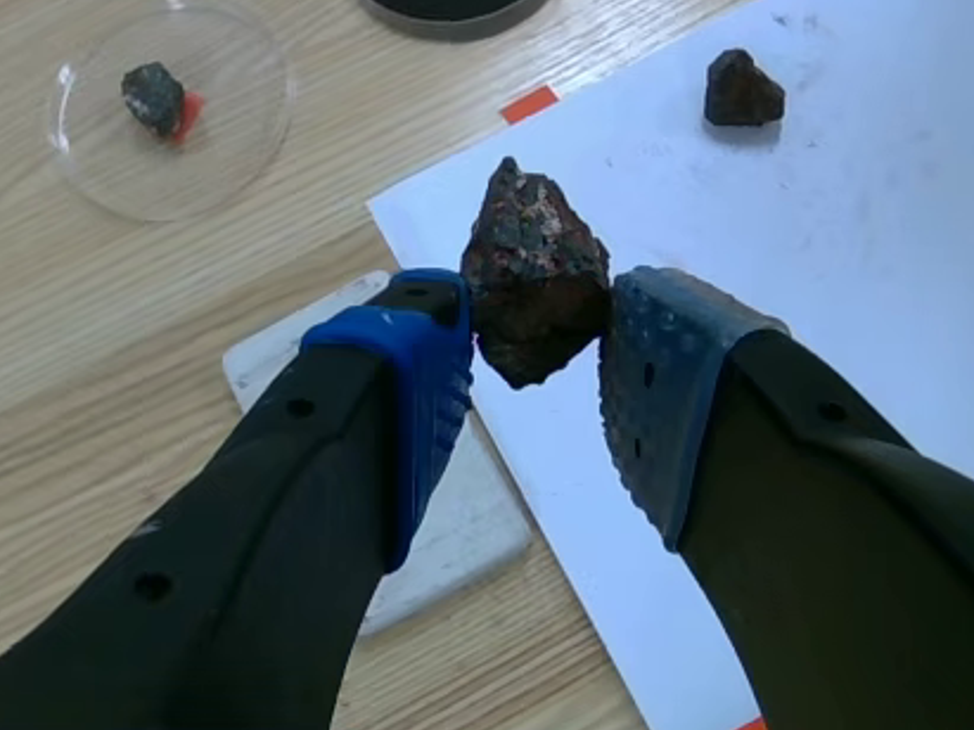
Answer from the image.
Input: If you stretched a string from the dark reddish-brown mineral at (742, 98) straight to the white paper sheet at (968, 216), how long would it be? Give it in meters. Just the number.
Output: 0.081
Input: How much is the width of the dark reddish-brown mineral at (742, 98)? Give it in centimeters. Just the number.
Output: 2.4
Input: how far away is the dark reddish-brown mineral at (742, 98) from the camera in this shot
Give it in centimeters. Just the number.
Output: 30.2
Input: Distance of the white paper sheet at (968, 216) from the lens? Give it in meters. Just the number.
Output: 0.297
